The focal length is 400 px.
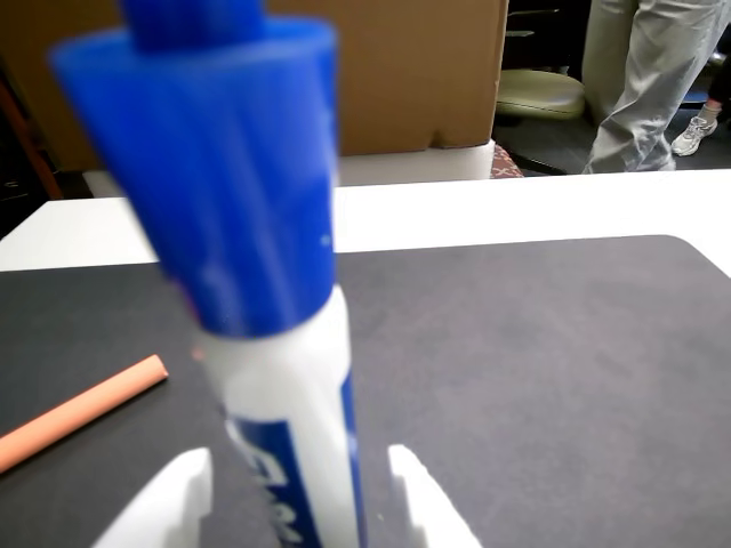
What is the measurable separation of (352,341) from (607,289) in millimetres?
116

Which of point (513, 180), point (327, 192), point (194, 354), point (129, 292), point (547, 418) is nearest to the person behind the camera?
point (327, 192)

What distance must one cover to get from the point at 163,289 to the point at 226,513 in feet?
0.38

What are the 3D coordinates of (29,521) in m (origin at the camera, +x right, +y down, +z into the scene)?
(-0.097, 0.070, 0.111)

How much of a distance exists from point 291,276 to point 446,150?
1.221 ft

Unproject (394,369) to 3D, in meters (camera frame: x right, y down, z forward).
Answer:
(0.012, 0.033, 0.148)

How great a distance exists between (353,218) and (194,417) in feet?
0.46

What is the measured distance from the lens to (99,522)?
0.11 meters

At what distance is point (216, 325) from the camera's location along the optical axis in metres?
0.04

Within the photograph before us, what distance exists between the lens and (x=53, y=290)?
19.3cm

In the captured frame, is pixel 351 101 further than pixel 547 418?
Yes

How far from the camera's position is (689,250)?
197 mm

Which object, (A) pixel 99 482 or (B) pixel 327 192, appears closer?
(B) pixel 327 192

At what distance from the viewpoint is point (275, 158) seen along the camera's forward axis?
0.03 metres

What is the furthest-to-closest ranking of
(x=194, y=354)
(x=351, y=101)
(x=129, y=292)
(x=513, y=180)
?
1. (x=351, y=101)
2. (x=513, y=180)
3. (x=129, y=292)
4. (x=194, y=354)

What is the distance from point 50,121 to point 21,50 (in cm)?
5.8

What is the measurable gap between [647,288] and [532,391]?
0.08 m

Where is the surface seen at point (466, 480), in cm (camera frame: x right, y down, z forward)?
(3.0, 5.8, 11.6)

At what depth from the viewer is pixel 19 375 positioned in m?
0.15

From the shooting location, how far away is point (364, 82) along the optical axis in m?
0.33

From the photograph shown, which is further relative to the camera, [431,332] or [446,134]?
[446,134]

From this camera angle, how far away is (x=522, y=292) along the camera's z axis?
0.18m

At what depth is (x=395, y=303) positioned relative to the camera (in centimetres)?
17.6
